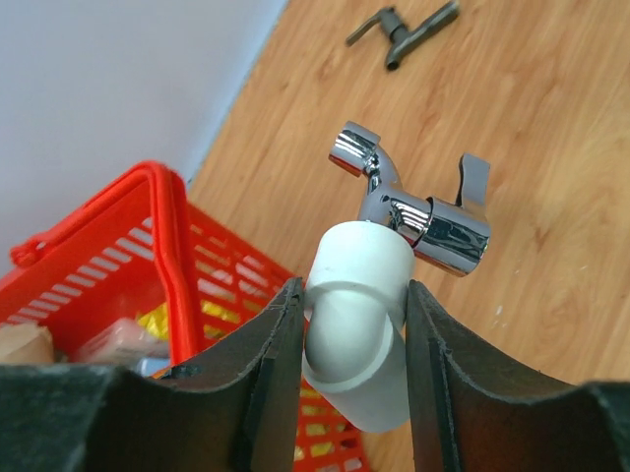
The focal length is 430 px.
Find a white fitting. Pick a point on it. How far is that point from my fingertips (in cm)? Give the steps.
Where the fingertips would meet: pixel (357, 289), depth ≈ 14.9 cm
White fitting: pixel (353, 325), depth ≈ 12.8 cm
Ahead = object depth − fingertip depth = 12.8 − 14.9 = -2.1 cm
Right of the fingertips ≈ -0.1 cm
Down from the fingertips ≈ 0.8 cm
Distance = √(ahead² + right² + down²) = √((-2.1)² + (-0.1)² + 0.8²) = 2.2 cm
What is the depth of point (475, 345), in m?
0.09
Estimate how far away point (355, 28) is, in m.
0.59
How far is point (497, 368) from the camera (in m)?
0.08
